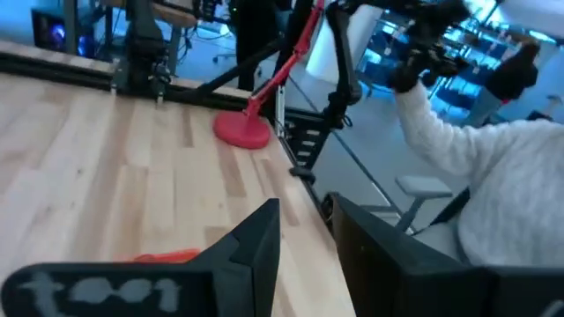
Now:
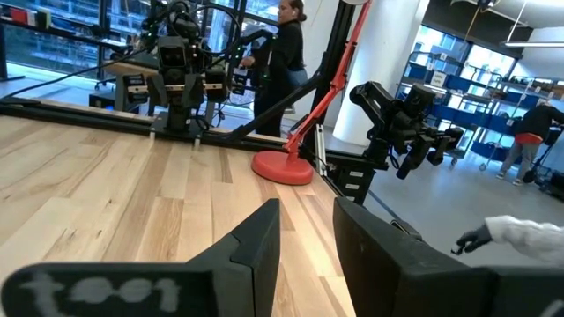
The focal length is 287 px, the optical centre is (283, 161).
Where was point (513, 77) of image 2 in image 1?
[490, 22]
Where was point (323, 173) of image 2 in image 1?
[281, 135]
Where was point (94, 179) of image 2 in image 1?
[60, 146]
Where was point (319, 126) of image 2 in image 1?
[281, 87]
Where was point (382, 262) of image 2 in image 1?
on the gripper
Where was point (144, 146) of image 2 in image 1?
[106, 105]
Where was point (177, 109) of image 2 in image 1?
[138, 63]
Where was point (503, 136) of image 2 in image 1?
[467, 83]
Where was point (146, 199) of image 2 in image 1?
[113, 168]
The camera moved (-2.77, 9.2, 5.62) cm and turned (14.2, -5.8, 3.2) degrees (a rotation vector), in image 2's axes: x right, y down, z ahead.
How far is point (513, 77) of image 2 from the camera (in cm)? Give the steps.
In image 1: (490, 22)
Lens distortion: small
With the camera's turn undone = (490, 22) rotated by (-14.2, 5.8, -3.2) degrees = (509, 83)
Shift in y = 83 - 77 = 6 px, too small to triangulate
Depth ≈ 465.9 cm
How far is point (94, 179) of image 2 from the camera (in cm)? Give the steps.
In image 1: (60, 146)
Lens distortion: small
With the camera's turn undone = (60, 146) rotated by (-14.2, 5.8, -3.2) degrees = (101, 228)
Shift in y = 228 - 179 = 49 px
Pixels from centre = 228 - 161 = 67 px
Depth = (focal length * move down - pixels from centre * move ahead) / shift = (287 * 9.2 - 67 * 5.62) / 49 = (2640.4 - 376.54) / 49 = 2263.86 / 49 = 46.2 cm
